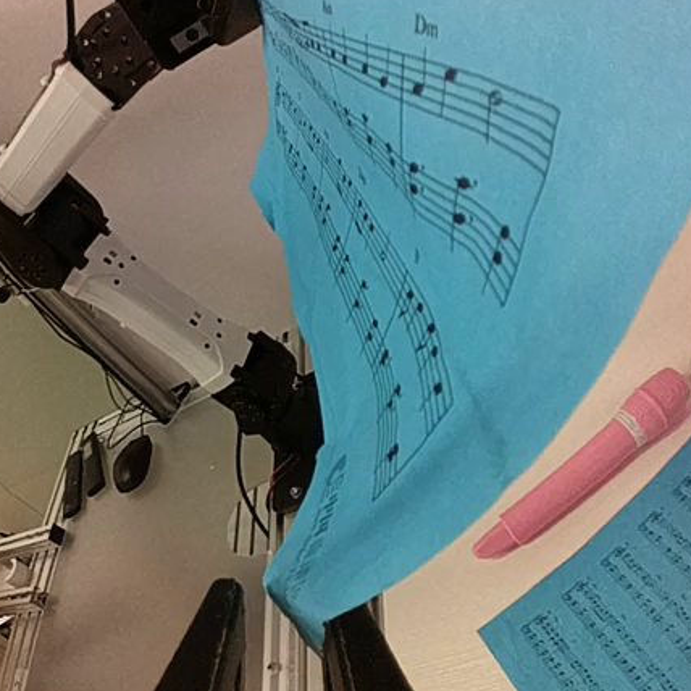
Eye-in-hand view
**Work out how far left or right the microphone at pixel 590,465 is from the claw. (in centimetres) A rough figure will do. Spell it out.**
Right by twenty-six centimetres.

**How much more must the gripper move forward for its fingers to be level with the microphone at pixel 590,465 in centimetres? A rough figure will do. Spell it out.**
Twenty-five centimetres.

